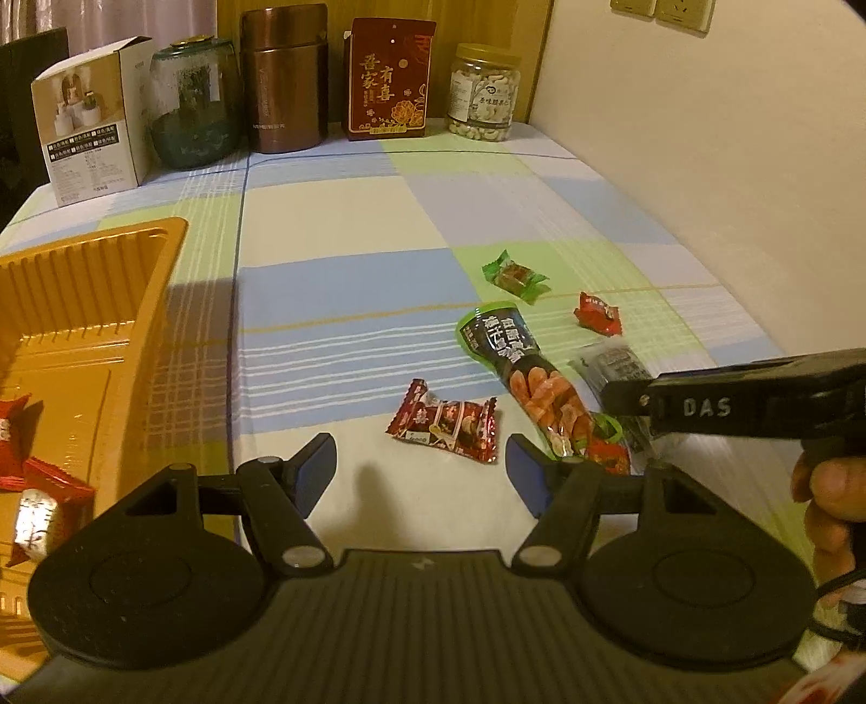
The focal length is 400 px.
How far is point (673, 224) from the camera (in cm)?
40.6
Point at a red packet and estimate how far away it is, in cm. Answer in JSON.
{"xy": [386, 57], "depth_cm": 40.7}
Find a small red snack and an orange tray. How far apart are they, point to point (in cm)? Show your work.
Small red snack: at (455, 426), depth ≈ 20.1 cm
Orange tray: at (82, 304), depth ≈ 21.7 cm
Difference across the image ≈ 27.5 cm
Depth difference = 21.7 − 20.1 = 1.6 cm
Straight-line distance = √(difference across the image² + depth difference²) = √(27.5² + 1.6²) = 27.5 cm
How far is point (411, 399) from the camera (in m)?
0.206
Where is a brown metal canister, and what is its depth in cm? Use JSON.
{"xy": [284, 42], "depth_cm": 35.3}
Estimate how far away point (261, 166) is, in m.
0.420
